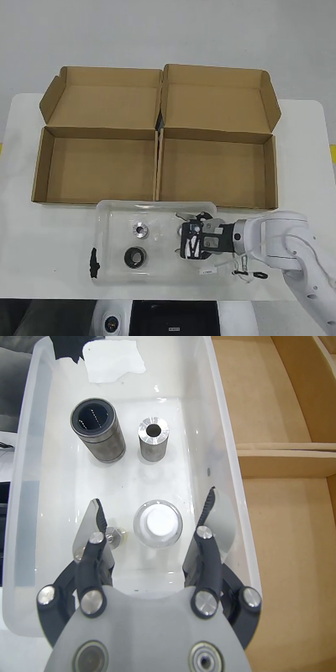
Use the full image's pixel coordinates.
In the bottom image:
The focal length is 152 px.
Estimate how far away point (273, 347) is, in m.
0.277
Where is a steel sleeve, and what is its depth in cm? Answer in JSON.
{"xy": [153, 439], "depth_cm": 18.2}
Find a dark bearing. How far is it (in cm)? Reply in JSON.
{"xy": [97, 429], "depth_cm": 16.3}
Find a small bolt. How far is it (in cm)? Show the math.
Location: (115, 537)
Endpoints: (115, 527), (115, 548)
Size in the image = 548 - 527 = 21 px
Physical size ~ 2.3 cm
Distance from the camera = focal length * physical size / size in the image = 152 * 2.3 / 21 = 16.6 cm
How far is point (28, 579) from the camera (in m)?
0.127
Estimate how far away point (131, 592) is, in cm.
20.0
